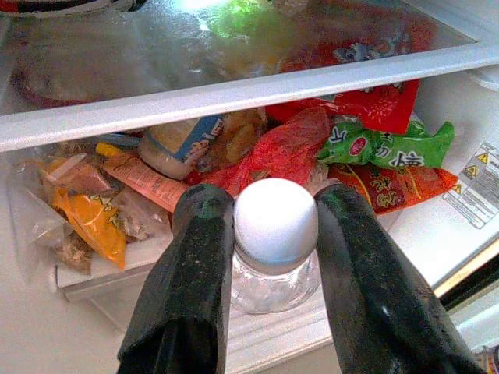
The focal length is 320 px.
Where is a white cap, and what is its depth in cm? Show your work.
Location: (276, 227)
Opposite edges: (276, 178), (276, 273)
Apparent size = 273 − 178 = 95 px
Actual size ≈ 2.9 cm
Distance = focal length × actual size / apparent size = 320 × 2.9 / 95 = 9.8 cm
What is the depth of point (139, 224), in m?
0.41
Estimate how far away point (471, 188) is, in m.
0.45
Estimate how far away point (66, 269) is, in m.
0.37
